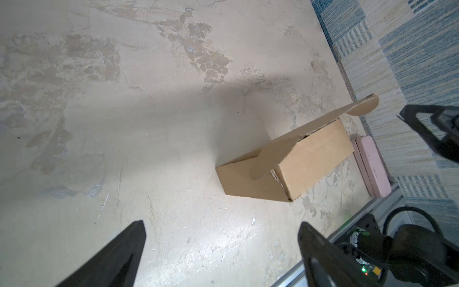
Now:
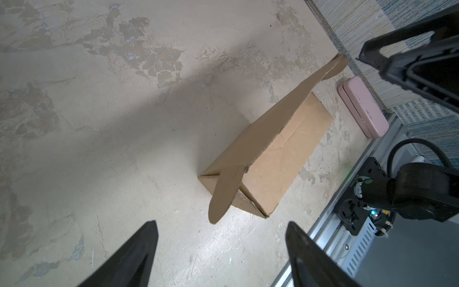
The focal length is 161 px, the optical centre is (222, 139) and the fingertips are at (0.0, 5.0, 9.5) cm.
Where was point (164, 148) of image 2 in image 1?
[195, 131]
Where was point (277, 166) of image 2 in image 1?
[306, 164]
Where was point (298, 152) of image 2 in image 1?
[323, 162]
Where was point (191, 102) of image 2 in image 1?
[226, 102]
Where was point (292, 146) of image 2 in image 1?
[319, 155]
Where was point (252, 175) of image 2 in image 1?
[286, 162]
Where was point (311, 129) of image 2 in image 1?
[336, 149]
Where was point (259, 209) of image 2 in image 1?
[286, 192]
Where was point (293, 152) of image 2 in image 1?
[320, 160]
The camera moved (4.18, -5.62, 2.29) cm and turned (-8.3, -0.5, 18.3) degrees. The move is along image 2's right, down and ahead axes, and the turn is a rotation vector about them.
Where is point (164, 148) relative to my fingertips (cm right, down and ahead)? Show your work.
Same point in image 1: (195, 131)
Lens distortion: small
Without the rotation = (195, 131) rotated by (8.3, 0.5, -18.3) degrees = (191, 117)
Disparity in y = 117 − 148 = -31 px
Pixels from centre = 117 − 139 = -22 px
Depth = (focal length × move down − pixels from centre × move ahead) ÷ disparity = (161 × (-5.62) − (-22) × 2.29) ÷ (-31) = (-904.82 − (-50.38)) ÷ (-31) = -854.44 ÷ (-31) = 27.6 cm
Right of the camera = (x − centre x) × depth ÷ focal length = (164 − 222) × 27.6 ÷ 161 = -9.9 cm
Down from the camera = (y − centre y) × depth ÷ focal length = (148 − 139) × 27.6 ÷ 161 = 1.5 cm
Offset = (right, down, depth) − fingertips = (-9.9, 1.5, 27.6) − (0.0, 5.0, 9.5) = (-9.9, -3.5, 18.1) cm
Between the fingers? no
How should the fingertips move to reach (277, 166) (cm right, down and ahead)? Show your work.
Same point in image 1: (306, 164)
Lens distortion: small
Without the rotation = (306, 164) rotated by (8.3, 0.5, -18.3) degrees = (308, 113)
Disparity in y = 113 − 166 = -53 px
Pixels from centre = 113 − 139 = -26 px
Depth = (focal length × move down − pixels from centre × move ahead) ÷ disparity = (161 × (-5.62) − (-26) × 2.29) ÷ (-53) = (-904.82 − (-59.54)) ÷ (-53) = -845.28 ÷ (-53) = 15.9 cm
Right of the camera ≈ 5.6 cm
Down from the camera ≈ 2.5 cm
Offset = (right, down, depth) − fingertips = (5.6, 2.5, 15.9) − (0.0, 5.0, 9.5) = (5.6, -2.5, 6.4) cm
Between the fingers? no
